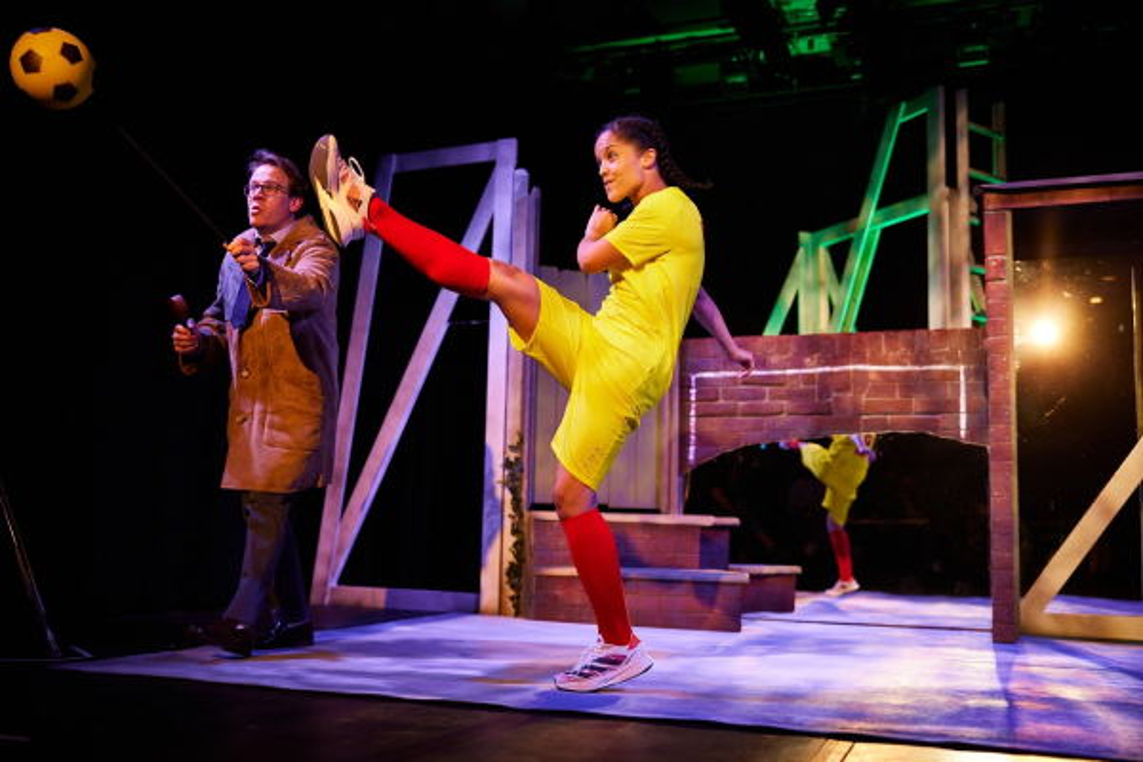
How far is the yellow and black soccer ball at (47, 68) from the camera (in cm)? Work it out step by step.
Edges: (9, 67), (95, 67)
True span ≈ 28.5 cm
Span in pixels = 95 - 9 = 86 px
Focal length ≈ 980 px
Distance from the camera = focal length * true span / span in pixels = 980 * 28.5 / 86 = 324.8 cm
